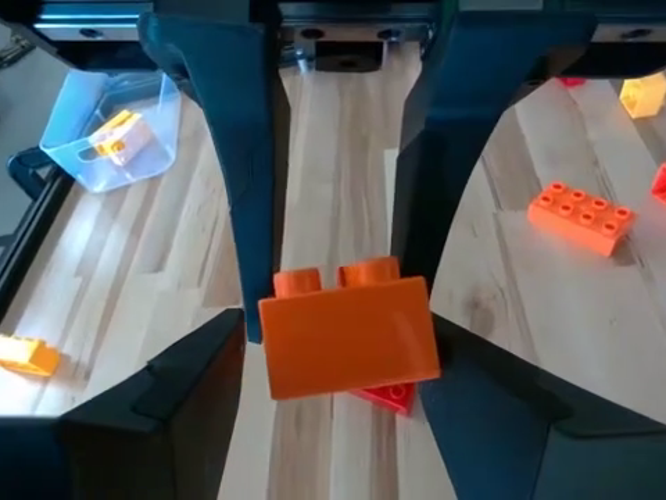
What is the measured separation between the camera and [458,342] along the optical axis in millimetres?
89

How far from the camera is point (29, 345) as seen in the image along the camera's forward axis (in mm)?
377

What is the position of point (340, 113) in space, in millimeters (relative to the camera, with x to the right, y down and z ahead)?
(8, -160, 530)

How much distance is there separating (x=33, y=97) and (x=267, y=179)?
3.488 metres

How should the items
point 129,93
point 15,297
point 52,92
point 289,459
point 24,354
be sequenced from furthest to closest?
point 52,92, point 129,93, point 15,297, point 24,354, point 289,459

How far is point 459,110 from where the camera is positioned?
0.097m

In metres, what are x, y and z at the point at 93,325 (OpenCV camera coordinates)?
(-0.233, 0.074, 0.417)

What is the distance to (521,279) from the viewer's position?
0.355m

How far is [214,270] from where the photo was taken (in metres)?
0.427

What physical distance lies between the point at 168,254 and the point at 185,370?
16.11 inches

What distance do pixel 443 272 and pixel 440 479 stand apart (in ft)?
0.505

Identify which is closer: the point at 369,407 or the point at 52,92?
the point at 369,407

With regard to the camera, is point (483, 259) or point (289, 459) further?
point (483, 259)

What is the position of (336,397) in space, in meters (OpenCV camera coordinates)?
(0.002, 0.108, 0.328)

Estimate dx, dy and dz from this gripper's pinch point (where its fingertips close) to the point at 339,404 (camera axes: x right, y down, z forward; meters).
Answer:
(0.003, 0.092, 0.215)

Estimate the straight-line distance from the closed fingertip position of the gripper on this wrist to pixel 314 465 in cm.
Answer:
23.2

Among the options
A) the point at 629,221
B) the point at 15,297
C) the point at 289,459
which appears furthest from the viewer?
the point at 15,297

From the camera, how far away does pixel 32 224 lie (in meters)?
0.510

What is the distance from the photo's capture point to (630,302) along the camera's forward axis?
32.8 centimetres

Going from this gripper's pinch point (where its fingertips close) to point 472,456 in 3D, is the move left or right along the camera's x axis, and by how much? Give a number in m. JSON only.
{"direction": "right", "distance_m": 0.024}

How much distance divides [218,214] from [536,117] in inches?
13.11

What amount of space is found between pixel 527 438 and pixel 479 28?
0.073m

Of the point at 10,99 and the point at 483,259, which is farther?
the point at 10,99

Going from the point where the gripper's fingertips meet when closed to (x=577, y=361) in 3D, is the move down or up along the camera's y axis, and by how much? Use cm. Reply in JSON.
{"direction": "down", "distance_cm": 5.4}

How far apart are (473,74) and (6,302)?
0.536 metres

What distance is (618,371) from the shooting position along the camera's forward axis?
0.991ft

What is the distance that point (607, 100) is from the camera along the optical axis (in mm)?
449
